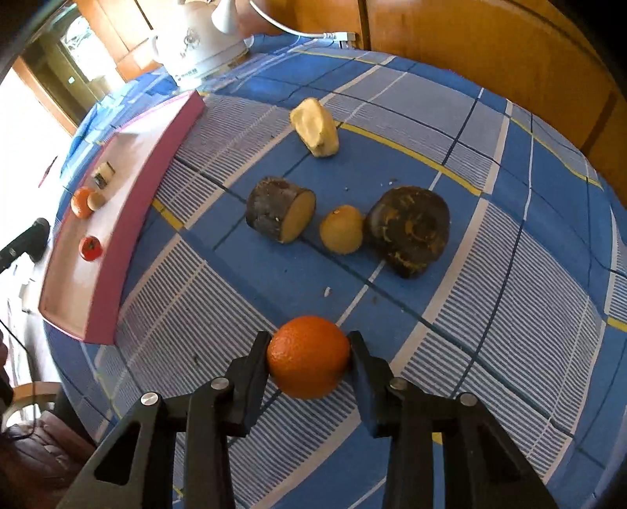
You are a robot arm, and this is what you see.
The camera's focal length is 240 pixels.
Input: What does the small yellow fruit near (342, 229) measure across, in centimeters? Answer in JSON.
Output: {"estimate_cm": 2.4}
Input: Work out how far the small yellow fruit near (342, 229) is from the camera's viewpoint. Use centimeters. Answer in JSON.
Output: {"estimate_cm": 12.5}
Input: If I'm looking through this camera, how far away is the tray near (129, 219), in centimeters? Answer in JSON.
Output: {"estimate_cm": 15.8}
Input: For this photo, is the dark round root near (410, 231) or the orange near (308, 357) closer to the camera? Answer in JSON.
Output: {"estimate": "orange"}
